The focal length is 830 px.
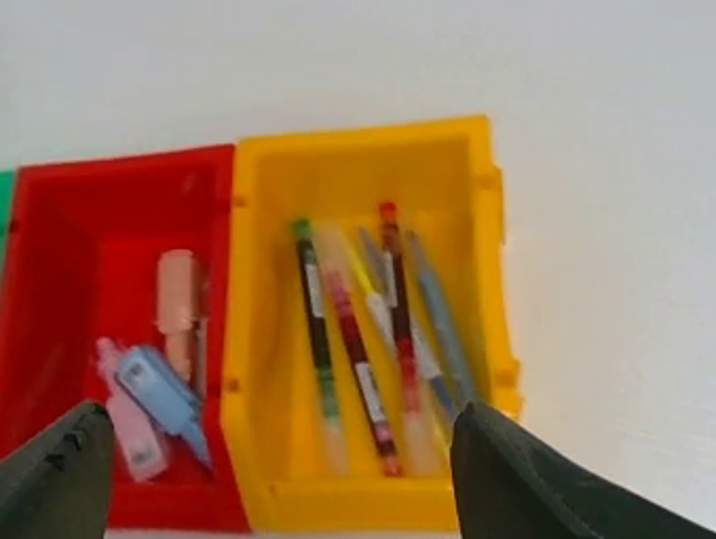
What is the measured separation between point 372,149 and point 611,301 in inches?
5.50

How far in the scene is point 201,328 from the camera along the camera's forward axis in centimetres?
43.6

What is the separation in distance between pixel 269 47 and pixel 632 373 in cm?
28.7

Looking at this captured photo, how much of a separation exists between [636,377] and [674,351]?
0.022 meters

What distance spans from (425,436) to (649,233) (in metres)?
0.153

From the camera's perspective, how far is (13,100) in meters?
0.543

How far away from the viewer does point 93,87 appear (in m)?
0.533

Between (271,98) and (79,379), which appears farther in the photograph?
(271,98)

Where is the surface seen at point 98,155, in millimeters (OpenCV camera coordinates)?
(-163, -71, 511)

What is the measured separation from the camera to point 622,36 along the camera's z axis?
1.552 ft

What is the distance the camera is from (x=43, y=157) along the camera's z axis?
52.0 centimetres

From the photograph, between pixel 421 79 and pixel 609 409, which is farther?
pixel 421 79

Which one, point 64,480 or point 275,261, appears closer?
point 64,480

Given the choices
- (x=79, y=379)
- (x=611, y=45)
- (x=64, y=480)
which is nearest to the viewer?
(x=64, y=480)

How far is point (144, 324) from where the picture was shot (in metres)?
0.455

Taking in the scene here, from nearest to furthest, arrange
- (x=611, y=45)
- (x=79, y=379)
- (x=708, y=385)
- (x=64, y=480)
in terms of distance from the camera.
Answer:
1. (x=64, y=480)
2. (x=708, y=385)
3. (x=79, y=379)
4. (x=611, y=45)

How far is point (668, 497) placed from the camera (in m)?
0.378

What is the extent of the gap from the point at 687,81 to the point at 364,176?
0.183m

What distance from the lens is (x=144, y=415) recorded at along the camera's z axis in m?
0.421

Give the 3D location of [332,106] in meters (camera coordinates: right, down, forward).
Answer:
(-0.016, -0.095, 0.492)

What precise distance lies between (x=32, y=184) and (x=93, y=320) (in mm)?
88

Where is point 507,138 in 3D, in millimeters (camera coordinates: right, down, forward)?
(81, -71, 462)

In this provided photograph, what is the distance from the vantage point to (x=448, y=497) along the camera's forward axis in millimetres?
357
